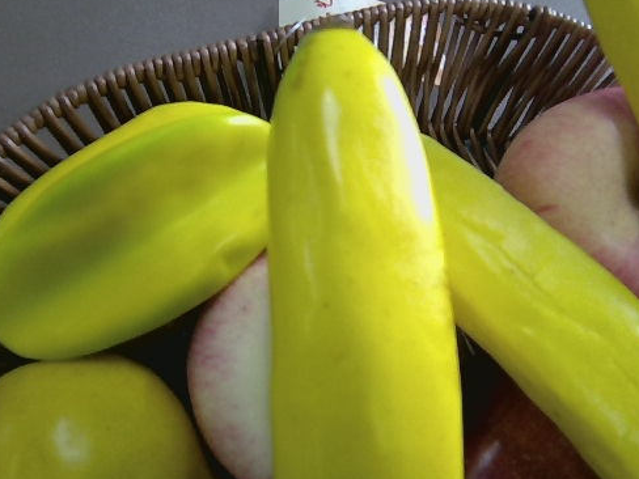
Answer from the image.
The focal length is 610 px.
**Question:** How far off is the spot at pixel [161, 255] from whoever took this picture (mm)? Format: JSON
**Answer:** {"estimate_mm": 165}

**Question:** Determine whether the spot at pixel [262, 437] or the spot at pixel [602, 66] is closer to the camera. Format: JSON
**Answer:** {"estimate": "spot at pixel [262, 437]"}

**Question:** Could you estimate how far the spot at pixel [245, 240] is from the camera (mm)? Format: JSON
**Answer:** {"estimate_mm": 172}

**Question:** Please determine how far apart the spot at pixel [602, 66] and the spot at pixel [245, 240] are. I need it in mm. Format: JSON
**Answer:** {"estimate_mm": 159}

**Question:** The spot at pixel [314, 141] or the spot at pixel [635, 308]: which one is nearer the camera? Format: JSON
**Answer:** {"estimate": "spot at pixel [314, 141]"}

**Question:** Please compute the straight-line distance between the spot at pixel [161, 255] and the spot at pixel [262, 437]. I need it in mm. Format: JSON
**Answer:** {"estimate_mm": 55}

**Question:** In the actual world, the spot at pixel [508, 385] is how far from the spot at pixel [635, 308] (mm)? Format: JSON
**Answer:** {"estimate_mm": 47}

